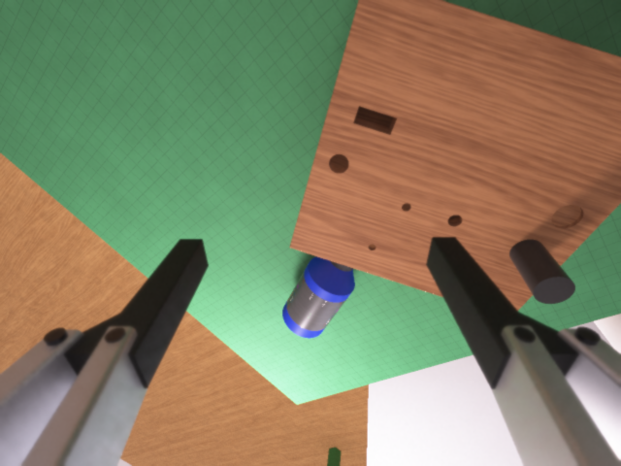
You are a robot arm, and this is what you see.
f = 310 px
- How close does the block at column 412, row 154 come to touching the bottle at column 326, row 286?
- 1.8 cm
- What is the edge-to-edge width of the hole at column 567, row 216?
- 1.9 cm
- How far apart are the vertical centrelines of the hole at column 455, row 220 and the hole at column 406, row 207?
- 3.7 cm
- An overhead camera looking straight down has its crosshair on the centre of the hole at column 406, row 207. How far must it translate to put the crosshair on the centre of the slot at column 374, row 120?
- 6.8 cm
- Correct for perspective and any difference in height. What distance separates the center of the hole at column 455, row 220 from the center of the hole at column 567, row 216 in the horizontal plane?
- 7.2 cm
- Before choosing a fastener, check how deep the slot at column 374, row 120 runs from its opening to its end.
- 2.0 cm
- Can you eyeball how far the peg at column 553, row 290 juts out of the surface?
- 4.3 cm
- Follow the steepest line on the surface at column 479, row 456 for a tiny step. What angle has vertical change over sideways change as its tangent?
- 90 degrees
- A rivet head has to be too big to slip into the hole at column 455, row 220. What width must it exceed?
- 1.0 cm
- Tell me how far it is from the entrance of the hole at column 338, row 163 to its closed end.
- 1.0 cm
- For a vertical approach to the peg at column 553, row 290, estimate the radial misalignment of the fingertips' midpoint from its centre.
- 15.6 cm
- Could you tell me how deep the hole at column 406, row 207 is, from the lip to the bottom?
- 0.4 cm
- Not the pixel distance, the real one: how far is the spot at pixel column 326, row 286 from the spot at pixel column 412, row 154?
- 16.2 cm
